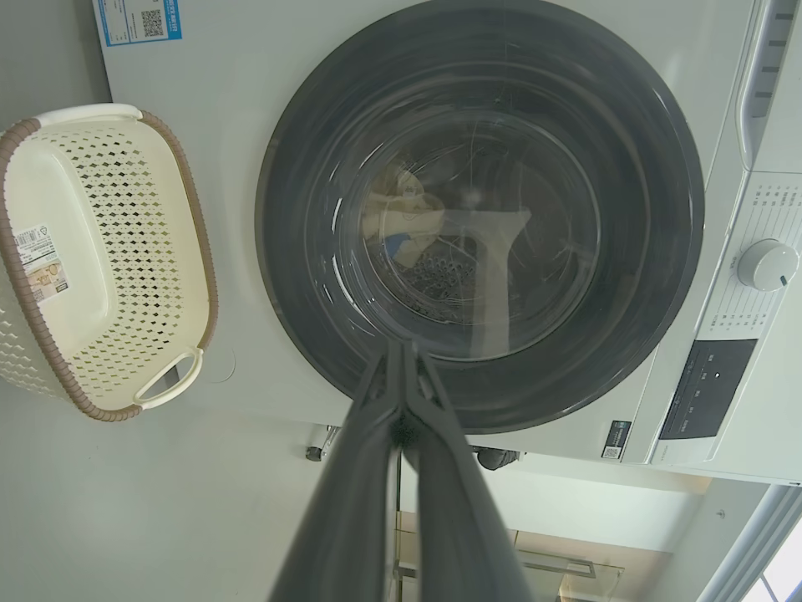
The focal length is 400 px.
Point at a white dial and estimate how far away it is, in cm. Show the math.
Position in the image: (767, 265)
Opposite edges: (743, 253), (791, 277)
Apparent span = sqrt((791 - 743)^2 + (277 - 253)^2) = 54 px
Real span: about 5.5 cm
Depth = focal length * real span / apparent span = 400 * 5.5 / 54 = 40.7 cm
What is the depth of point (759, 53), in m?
0.35
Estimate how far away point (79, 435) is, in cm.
49.3
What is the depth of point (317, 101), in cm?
40.8
